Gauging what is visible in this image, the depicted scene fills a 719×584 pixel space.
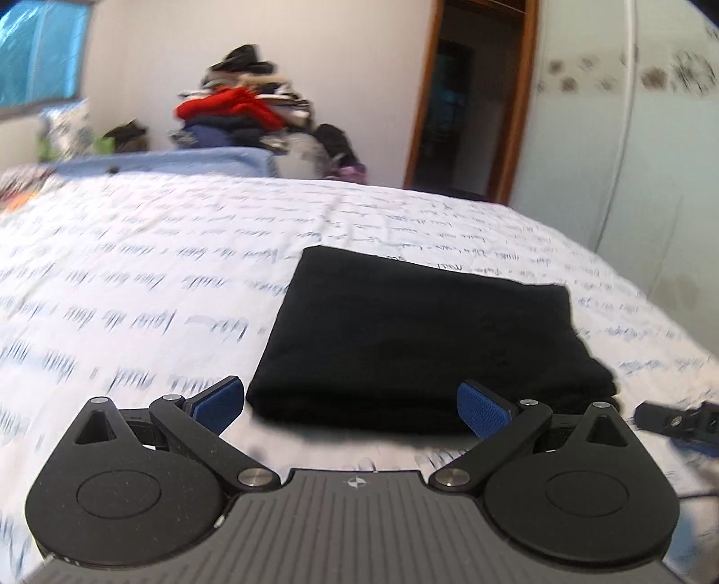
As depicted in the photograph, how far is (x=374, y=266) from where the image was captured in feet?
1.092

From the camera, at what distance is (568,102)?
998 mm

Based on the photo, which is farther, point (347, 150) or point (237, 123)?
point (347, 150)

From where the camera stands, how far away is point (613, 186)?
30.59 inches

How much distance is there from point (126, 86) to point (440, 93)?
305.0 centimetres

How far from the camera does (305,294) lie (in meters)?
0.281

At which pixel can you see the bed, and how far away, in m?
(135, 279), 0.276 m

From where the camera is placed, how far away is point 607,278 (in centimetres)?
46.4

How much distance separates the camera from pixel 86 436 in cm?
6.5

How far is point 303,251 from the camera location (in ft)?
1.158

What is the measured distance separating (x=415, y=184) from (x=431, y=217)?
270.3cm

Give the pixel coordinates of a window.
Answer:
(41,54)

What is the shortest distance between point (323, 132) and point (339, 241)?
90.27 inches

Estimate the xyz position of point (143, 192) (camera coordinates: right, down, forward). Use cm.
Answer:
(-44.4, -22.9, 57.2)

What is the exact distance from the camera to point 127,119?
6.793 ft

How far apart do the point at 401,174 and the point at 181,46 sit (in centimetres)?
222.2

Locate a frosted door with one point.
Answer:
[629, 112]

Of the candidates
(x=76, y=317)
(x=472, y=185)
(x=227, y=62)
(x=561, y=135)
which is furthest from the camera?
(x=472, y=185)

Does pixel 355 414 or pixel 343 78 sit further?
pixel 343 78

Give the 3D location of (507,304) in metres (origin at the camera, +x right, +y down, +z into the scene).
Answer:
(0.133, 0.003, 0.274)
